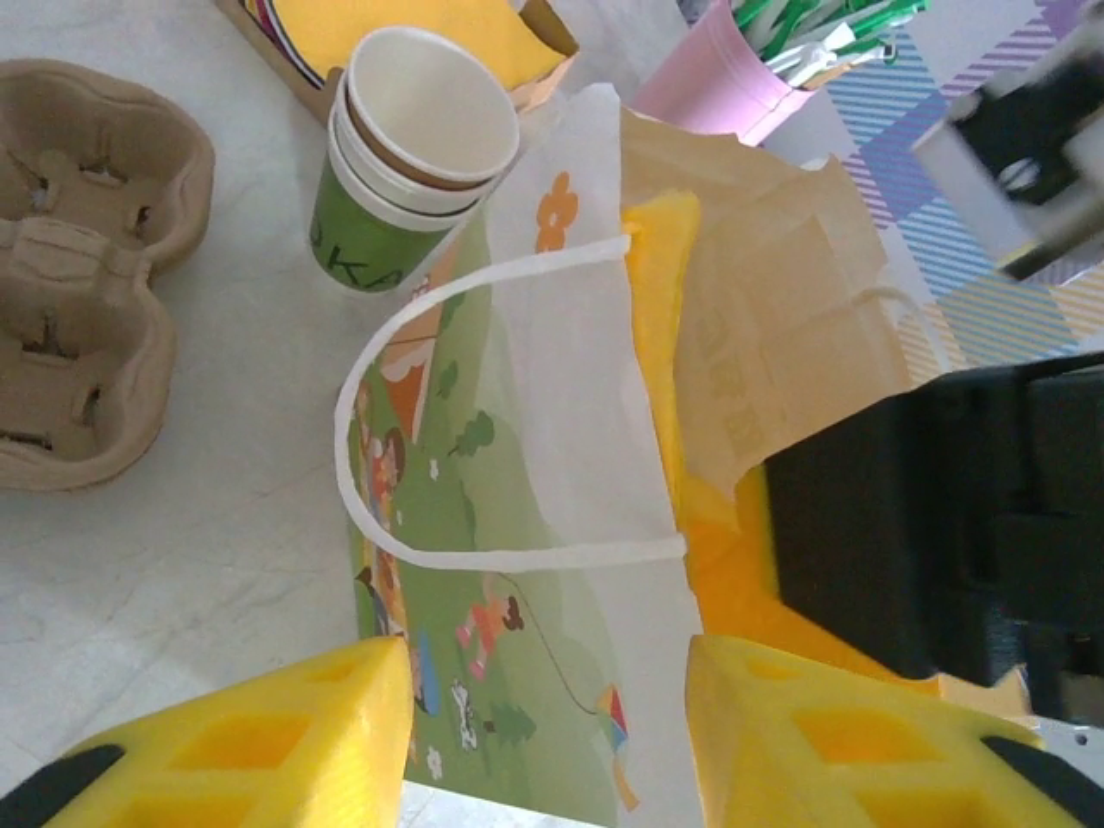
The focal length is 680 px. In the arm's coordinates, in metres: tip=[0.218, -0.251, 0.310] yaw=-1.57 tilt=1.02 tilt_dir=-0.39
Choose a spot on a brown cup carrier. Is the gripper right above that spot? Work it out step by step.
Brown cup carrier: at (106, 163)
Where the gripper would land: (224, 722)
Offset right in the picture ~ -0.115 m
Offset up in the picture ~ 0.270 m
Picture right, in the arm's axes = (cos(yaw), sin(yaw)) = (cos(-1.57), sin(-1.57)) = (0.001, -1.000)
Picture up, in the arm's axes = (-sin(yaw), cos(yaw)) = (1.000, 0.001)
Move = offset right * picture right + offset up * picture up = -0.115 * (0.001, -1.000) + 0.270 * (1.000, 0.001) = (0.270, 0.115) m
New position = tip + move = (0.218, -0.251) + (0.270, 0.115) = (0.488, -0.136) m
Distance to move = sqrt(0.270**2 + 0.115**2) = 0.293 m
Lined up (within 0.02 m)? 0.293 >= 0.02, so no
